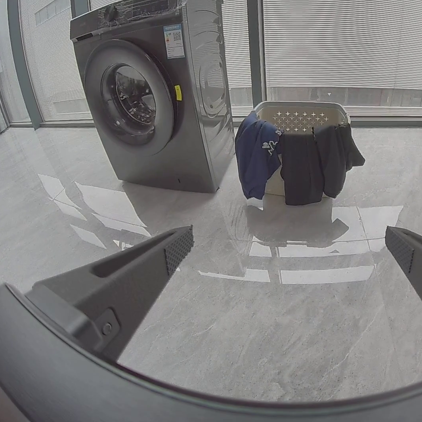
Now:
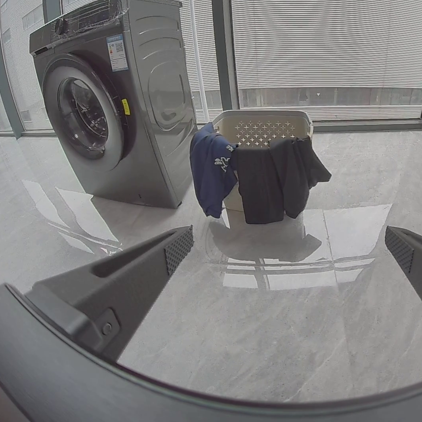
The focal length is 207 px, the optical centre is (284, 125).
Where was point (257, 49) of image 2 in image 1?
[286, 46]
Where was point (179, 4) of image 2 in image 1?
[220, 1]
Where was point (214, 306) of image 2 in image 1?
[261, 280]
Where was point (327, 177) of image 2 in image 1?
[361, 161]
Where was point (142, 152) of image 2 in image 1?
[188, 137]
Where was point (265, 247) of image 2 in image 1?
[304, 226]
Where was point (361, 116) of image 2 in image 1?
[380, 113]
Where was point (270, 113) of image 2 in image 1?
[306, 104]
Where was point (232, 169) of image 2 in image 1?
[277, 153]
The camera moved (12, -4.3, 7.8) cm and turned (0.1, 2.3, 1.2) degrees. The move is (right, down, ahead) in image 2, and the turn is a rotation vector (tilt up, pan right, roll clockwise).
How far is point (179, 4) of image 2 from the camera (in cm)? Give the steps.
Same point in image 1: (220, 1)
Lens distortion: too large to triangulate
Depth: about 78.5 cm
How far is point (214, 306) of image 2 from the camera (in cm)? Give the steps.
Same point in image 1: (261, 280)
Lens distortion: too large to triangulate
Depth: about 46.1 cm
